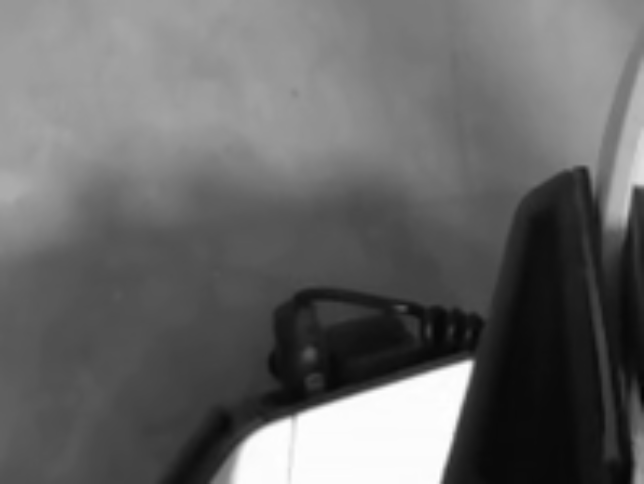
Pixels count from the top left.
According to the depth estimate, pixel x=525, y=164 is 30.2 inches from the camera.
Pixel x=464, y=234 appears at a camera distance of 29.7 inches.
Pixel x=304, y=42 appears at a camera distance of 28.3 inches.
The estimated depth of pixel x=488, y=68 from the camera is 29.7 inches.
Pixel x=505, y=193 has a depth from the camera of 30.0 inches.
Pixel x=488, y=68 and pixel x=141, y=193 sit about 11.0 inches from each other.
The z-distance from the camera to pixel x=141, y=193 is 27.6 inches.
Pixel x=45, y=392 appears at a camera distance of 27.2 inches.
